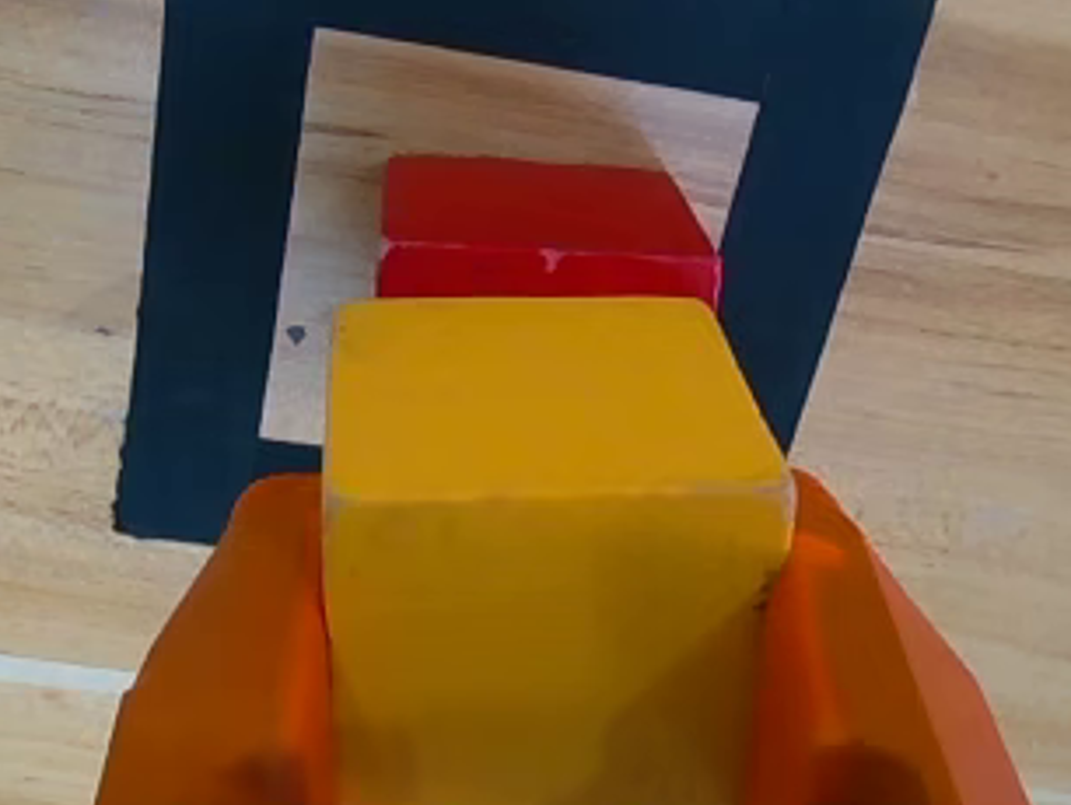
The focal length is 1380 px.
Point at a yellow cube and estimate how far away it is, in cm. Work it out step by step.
Pixel: (554, 470)
Edges: (323, 574), (775, 574)
Span in pixels = 775 − 323 = 452 px
True span ≈ 3.8 cm
Depth = focal length × true span / span in pixels = 1380 × 3.8 / 452 = 11.6 cm
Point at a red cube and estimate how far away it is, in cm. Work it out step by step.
Pixel: (467, 225)
Edges: (384, 225), (706, 235)
Span in pixels = √((706 − 384)² + (235 − 225)²) = 322 px
True span ≈ 3.9 cm
Depth = focal length × true span / span in pixels = 1380 × 3.9 / 322 = 16.7 cm
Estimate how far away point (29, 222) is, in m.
0.194
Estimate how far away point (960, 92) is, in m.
0.191
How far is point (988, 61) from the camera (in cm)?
18.9
